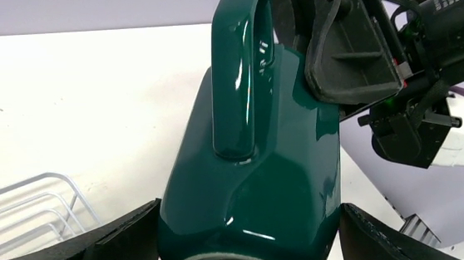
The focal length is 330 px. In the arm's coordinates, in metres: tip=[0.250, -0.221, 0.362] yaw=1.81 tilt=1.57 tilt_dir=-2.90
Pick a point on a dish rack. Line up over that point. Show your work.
Dish rack: at (45, 209)
Spot straight below the gripper: (252, 208)
Gap right in the picture ~ -0.141 m
Gap up in the picture ~ 0.140 m
Picture right, in the arm's axes = (cos(yaw), sin(yaw)) = (cos(1.81), sin(1.81)) = (-0.237, 0.972)
Picture up, in the arm's axes = (-sin(yaw), cos(yaw)) = (-0.972, -0.237)
Move = gap right * picture right + gap up * picture up = -0.141 * (-0.237, 0.972) + 0.140 * (-0.972, -0.237) = (-0.103, -0.170) m
Target = tip + move = (0.250, -0.221) + (-0.103, -0.170) = (0.147, -0.391) m
Length of the move = sqrt((-0.103)**2 + (-0.170)**2) = 0.199 m
Lined up already (within 0.02 m)? 0.199 >= 0.02, so no
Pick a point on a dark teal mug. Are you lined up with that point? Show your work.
Dark teal mug: at (250, 213)
Spot straight below the gripper: (252, 208)
Gap right in the picture ~ -0.015 m
Gap up in the picture ~ -0.025 m
Picture right, in the arm's axes = (cos(yaw), sin(yaw)) = (cos(1.81), sin(1.81)) = (-0.237, 0.972)
Picture up, in the arm's axes = (-sin(yaw), cos(yaw)) = (-0.972, -0.237)
Move = gap right * picture right + gap up * picture up = -0.015 * (-0.237, 0.972) + (-0.025) * (-0.972, -0.237) = (0.028, -0.009) m
Target = tip + move = (0.250, -0.221) + (0.028, -0.009) = (0.278, -0.230) m
Length of the move = sqrt(0.028**2 + (-0.009)**2) = 0.029 m
Lined up (within 0.02 m)? 0.029 >= 0.02, so no
